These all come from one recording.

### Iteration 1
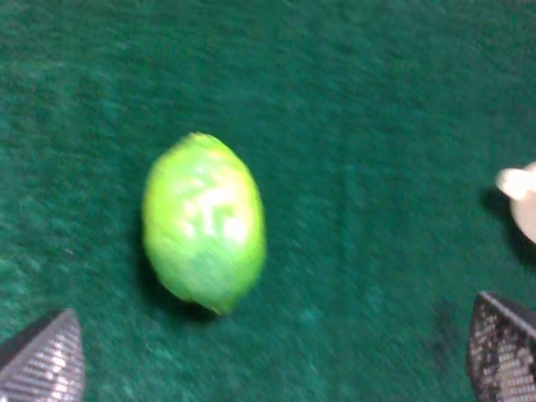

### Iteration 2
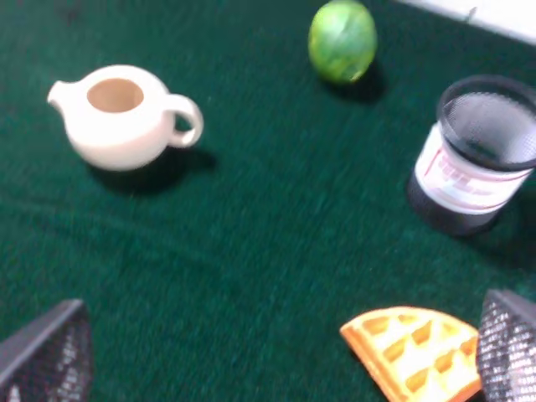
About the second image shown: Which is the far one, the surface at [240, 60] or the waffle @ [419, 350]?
the surface at [240, 60]
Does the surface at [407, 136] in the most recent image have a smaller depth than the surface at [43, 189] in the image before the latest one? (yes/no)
no
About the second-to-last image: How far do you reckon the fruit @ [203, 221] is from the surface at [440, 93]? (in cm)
about 18.6cm
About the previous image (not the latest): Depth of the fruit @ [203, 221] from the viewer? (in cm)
about 22.8cm
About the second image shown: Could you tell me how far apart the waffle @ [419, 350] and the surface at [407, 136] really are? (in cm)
about 22.3cm
